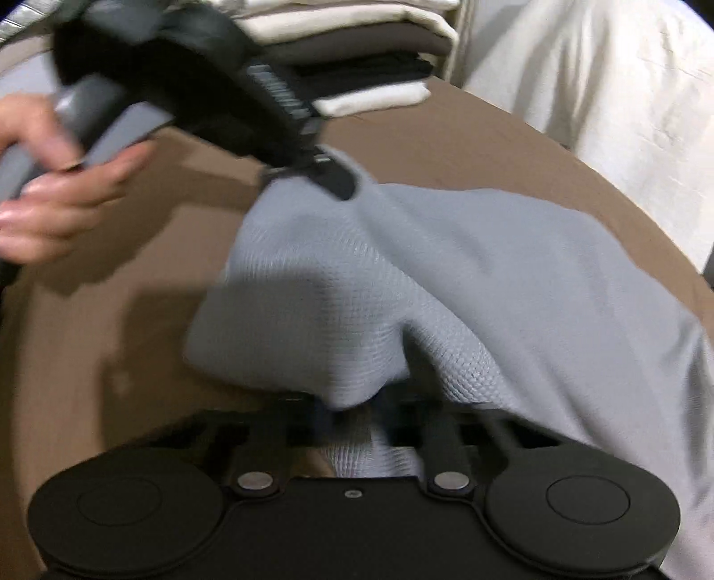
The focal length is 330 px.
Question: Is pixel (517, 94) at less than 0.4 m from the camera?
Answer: No

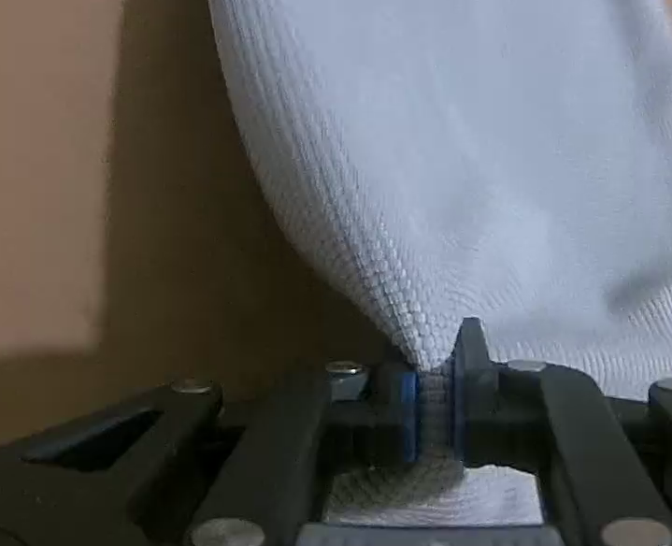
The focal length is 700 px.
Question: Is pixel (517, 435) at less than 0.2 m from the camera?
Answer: Yes

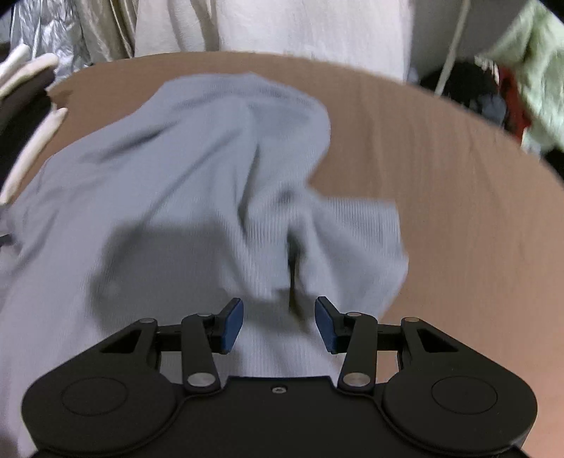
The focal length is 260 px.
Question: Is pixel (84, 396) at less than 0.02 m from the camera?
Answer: No

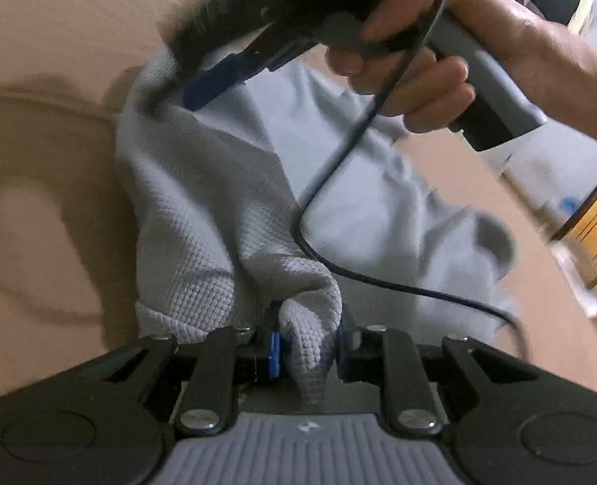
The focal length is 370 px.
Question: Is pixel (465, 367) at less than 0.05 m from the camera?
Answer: No

